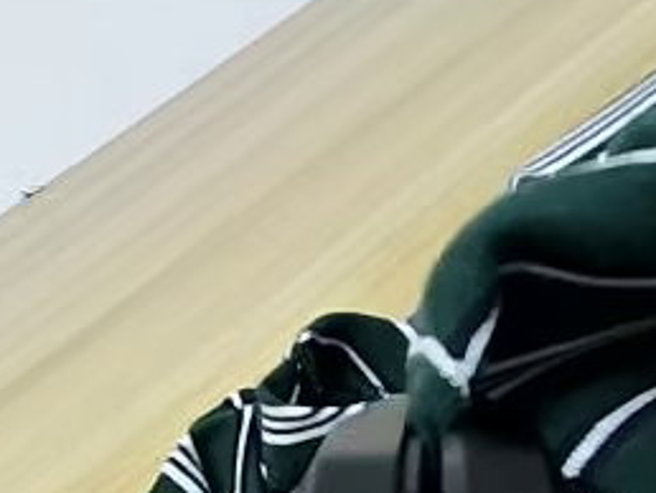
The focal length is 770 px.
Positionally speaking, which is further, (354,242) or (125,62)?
(125,62)

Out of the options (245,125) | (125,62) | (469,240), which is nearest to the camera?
(469,240)

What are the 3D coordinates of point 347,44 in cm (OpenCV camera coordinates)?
(1.5, -14.1, 56.6)

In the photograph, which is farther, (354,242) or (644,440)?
(354,242)

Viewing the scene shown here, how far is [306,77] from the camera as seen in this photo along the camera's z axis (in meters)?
0.55

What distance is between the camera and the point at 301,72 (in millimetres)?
564

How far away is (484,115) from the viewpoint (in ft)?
1.19

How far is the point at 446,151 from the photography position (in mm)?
352

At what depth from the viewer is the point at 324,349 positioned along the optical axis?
0.566 feet

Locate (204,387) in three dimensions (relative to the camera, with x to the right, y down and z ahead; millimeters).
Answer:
(-46, 53, 289)

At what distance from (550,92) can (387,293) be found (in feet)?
0.44

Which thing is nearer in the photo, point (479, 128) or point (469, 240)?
point (469, 240)

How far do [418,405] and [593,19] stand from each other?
35.2cm

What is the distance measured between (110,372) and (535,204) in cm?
28.9

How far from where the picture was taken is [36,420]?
0.33 metres

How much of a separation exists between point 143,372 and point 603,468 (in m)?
0.25

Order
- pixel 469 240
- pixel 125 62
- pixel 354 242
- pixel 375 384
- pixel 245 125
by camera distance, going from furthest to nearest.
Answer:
1. pixel 125 62
2. pixel 245 125
3. pixel 354 242
4. pixel 375 384
5. pixel 469 240

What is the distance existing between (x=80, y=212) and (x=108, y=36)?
220 mm

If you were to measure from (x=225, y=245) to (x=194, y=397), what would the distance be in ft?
0.38

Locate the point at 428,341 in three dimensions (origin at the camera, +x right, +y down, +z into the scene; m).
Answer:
(0.011, 0.010, 0.080)

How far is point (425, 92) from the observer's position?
1.368 feet

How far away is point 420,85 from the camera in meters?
0.43

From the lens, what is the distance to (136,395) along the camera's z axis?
1.015 ft
